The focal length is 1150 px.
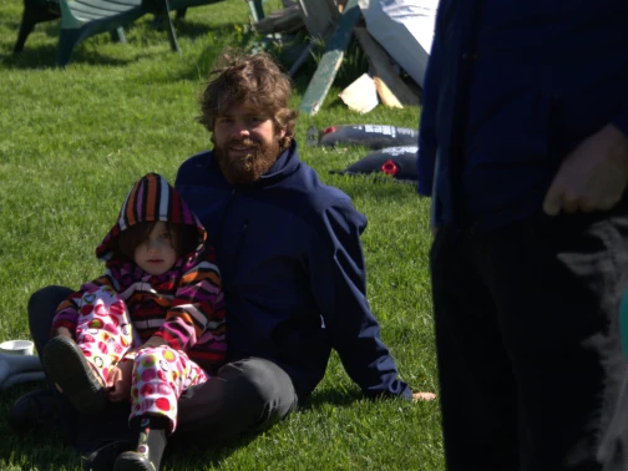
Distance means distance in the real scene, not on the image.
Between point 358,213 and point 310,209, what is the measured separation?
0.67ft

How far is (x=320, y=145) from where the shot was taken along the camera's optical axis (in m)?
7.94

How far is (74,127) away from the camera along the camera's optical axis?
28.0ft

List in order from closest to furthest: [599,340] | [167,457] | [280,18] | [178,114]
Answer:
[599,340]
[167,457]
[178,114]
[280,18]

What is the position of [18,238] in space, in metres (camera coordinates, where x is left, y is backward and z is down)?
(1.59, -6.10, 0.02)

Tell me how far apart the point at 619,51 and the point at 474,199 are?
0.38 m

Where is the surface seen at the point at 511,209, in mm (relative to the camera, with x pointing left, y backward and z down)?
(-367, -2178, -47)

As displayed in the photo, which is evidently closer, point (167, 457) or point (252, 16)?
point (167, 457)

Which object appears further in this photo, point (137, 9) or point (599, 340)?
point (137, 9)

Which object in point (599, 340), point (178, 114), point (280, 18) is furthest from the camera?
point (280, 18)

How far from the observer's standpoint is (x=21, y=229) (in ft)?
20.5

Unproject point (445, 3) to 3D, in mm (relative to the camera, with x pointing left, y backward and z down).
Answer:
(-266, -2372, -472)

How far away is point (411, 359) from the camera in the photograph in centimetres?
459

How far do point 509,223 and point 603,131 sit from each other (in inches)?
9.9

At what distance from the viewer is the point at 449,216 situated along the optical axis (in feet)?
7.50

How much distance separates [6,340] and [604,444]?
317 cm

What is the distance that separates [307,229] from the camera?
4.01 m

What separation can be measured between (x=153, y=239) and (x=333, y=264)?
2.06 ft

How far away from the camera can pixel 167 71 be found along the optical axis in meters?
10.2

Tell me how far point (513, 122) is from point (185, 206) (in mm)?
2018

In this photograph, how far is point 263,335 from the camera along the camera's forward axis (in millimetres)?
4031

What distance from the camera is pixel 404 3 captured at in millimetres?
9379
